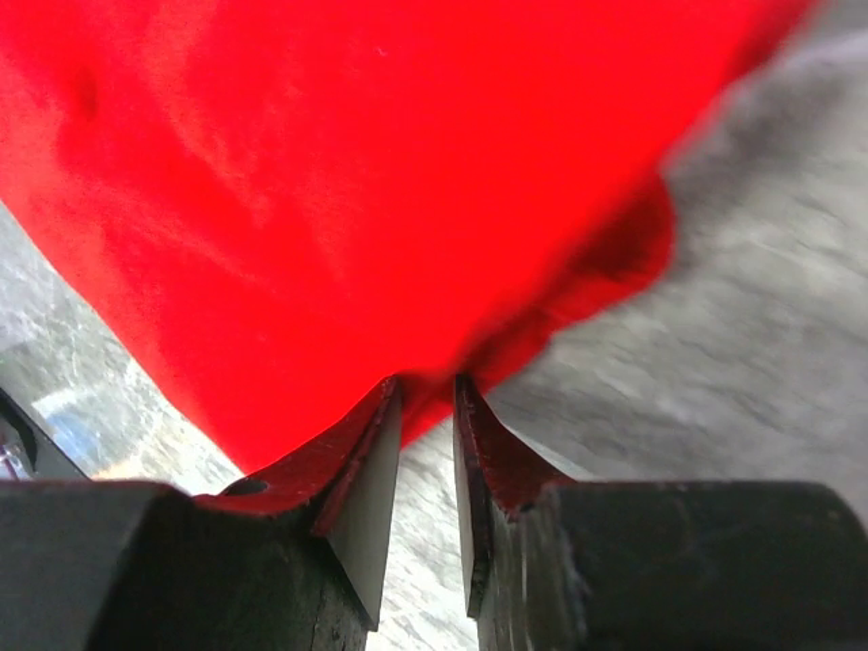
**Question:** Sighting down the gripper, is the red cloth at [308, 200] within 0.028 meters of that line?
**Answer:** No.

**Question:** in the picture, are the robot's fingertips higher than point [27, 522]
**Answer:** Yes.

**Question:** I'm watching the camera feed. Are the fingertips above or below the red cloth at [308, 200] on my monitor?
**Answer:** Below.

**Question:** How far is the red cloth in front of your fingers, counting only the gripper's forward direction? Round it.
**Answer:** Approximately 0.03 meters.

